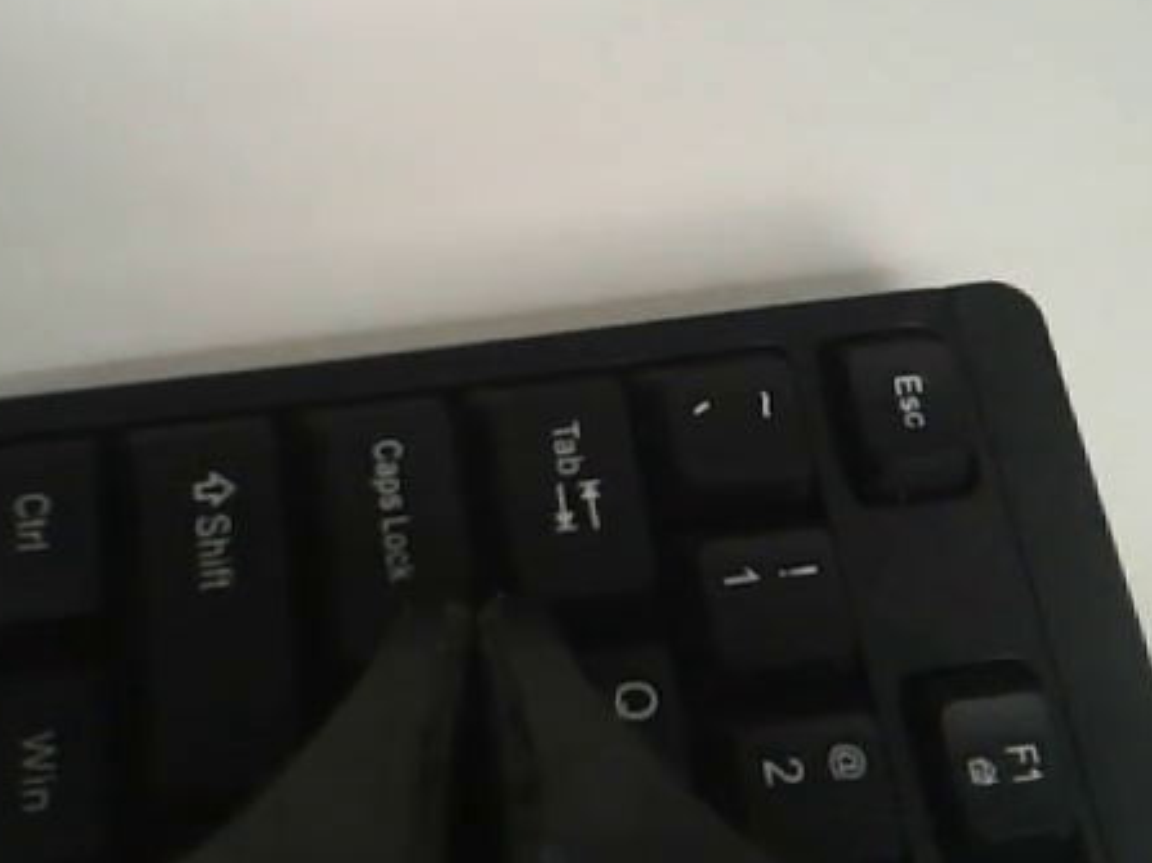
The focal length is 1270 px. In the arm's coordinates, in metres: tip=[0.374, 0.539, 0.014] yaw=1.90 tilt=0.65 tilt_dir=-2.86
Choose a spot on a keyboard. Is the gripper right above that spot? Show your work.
Keyboard: at (807, 531)
Spot straight below the gripper: (454, 763)
Gap right in the picture ≈ 0.036 m
Gap up in the picture ≈ 0.022 m
Picture right, in the arm's axes = (cos(yaw), sin(yaw)) = (cos(1.90), sin(1.90)) = (-0.323, 0.946)
Picture up, in the arm's axes = (-sin(yaw), cos(yaw)) = (-0.946, -0.323)
Move = gap right * picture right + gap up * picture up = 0.036 * (-0.323, 0.946) + 0.022 * (-0.946, -0.323) = (-0.032, 0.027) m
Goal = tip + move = (0.374, 0.539) + (-0.032, 0.027) = (0.342, 0.566) m
Distance to move = sqrt((-0.032)^2 + 0.027^2) = 0.042 m
Lined up (within 0.02 m)? 0.042 >= 0.02, so no
